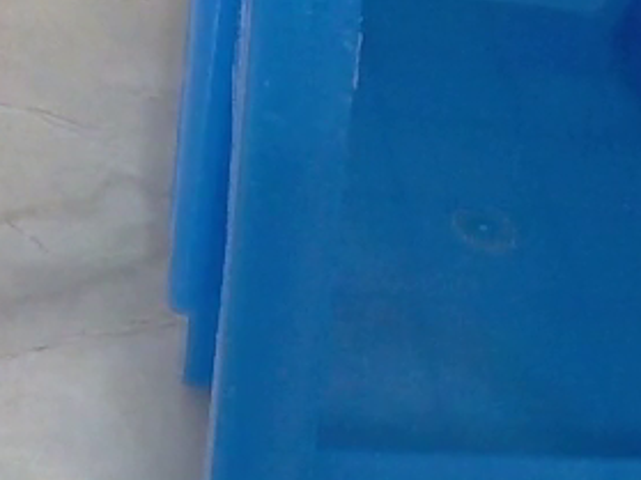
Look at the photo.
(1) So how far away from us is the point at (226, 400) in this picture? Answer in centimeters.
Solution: 10 cm
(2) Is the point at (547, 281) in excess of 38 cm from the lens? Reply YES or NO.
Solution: NO
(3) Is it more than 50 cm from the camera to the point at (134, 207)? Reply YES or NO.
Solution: NO
